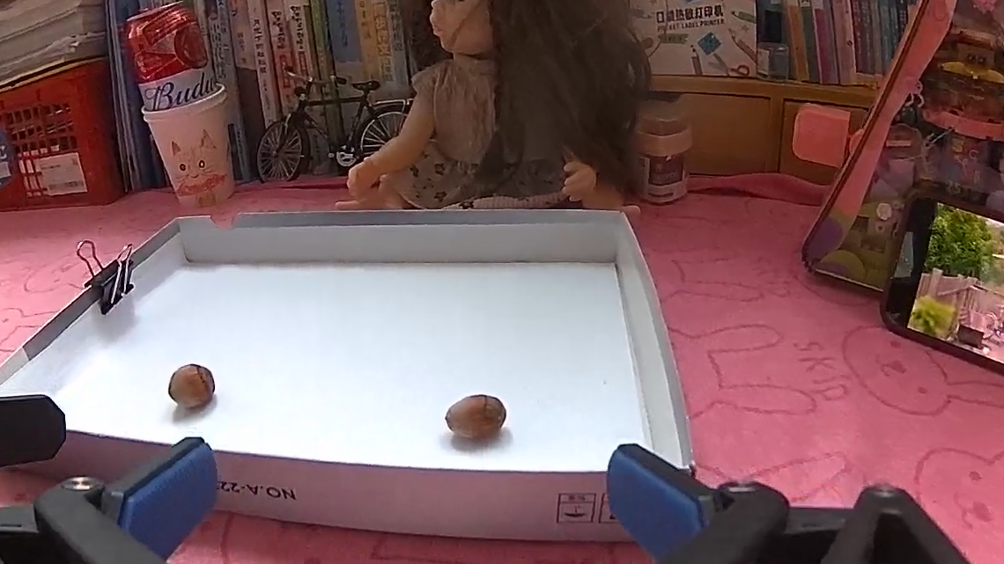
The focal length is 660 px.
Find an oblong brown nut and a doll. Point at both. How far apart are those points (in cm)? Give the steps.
Oblong brown nut: at (476, 417), depth ≈ 25.8 cm
Doll: at (535, 79), depth ≈ 41.3 cm
Gap in the image plane ≈ 19.6 cm
Depth gap = 41.3 - 25.8 = 15.5 cm
Total distance = √(gap in the image plane² + depth gap²) = √(19.6² + 15.5²) = 25.0 cm
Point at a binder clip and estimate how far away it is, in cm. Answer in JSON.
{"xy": [109, 278], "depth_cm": 35.5}
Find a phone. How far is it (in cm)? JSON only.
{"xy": [946, 289], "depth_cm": 27.1}
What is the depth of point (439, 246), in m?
0.410
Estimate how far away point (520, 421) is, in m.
0.271
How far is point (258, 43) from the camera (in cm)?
57.8
